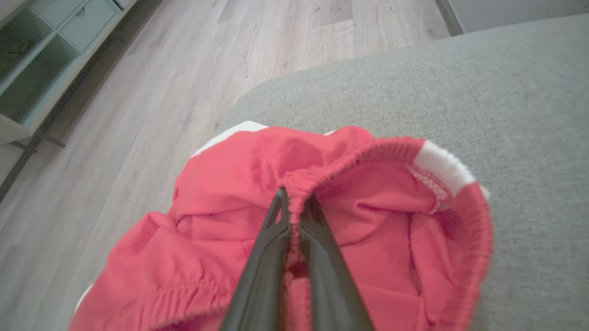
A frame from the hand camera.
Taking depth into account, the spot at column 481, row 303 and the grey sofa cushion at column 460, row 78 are 16.0 cm apart.
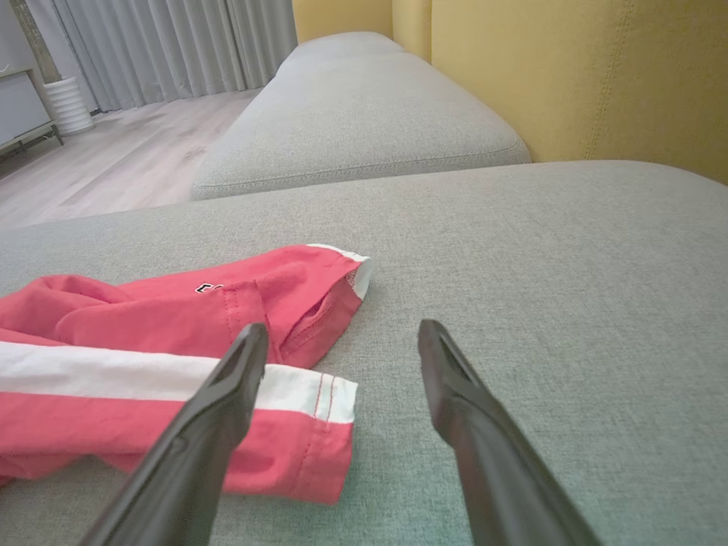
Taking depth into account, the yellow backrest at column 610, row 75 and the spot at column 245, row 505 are 58.8 cm apart.
